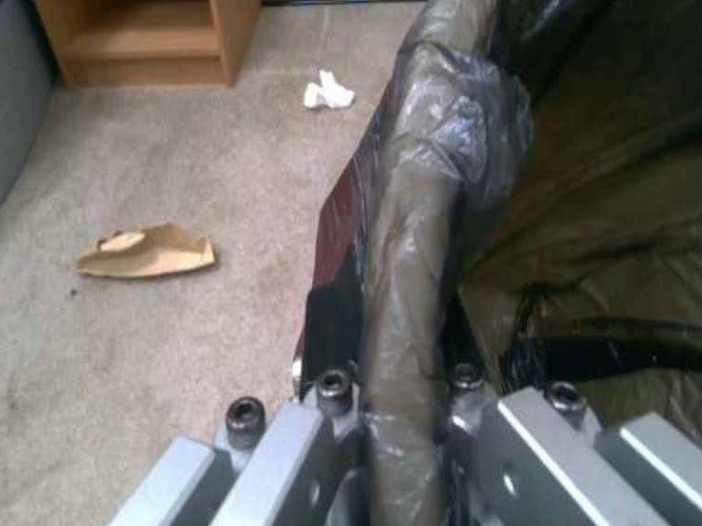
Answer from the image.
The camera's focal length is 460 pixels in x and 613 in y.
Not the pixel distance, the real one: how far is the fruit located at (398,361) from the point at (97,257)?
No fruit in view.
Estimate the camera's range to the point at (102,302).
65.9 cm.
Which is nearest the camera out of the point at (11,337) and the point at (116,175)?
The point at (11,337).
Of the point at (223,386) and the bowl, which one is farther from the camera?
No bowl in this image.
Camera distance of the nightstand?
104.9 cm.
